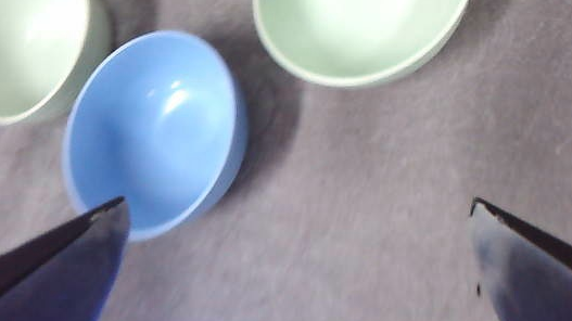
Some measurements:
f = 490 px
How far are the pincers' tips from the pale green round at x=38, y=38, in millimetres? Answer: 402 mm away.
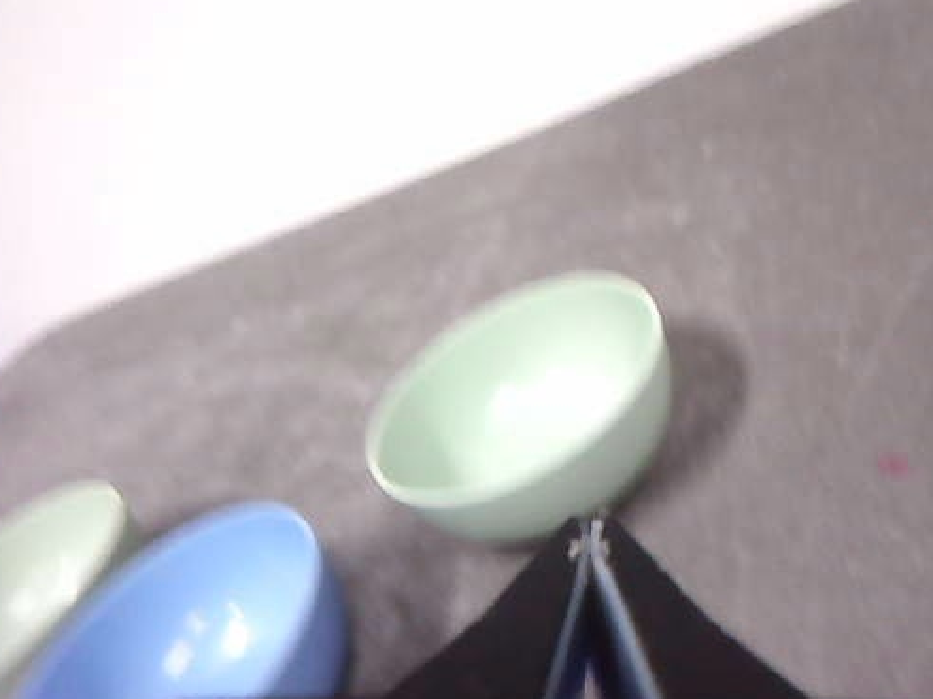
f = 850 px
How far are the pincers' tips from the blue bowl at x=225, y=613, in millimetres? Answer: 305 mm away.
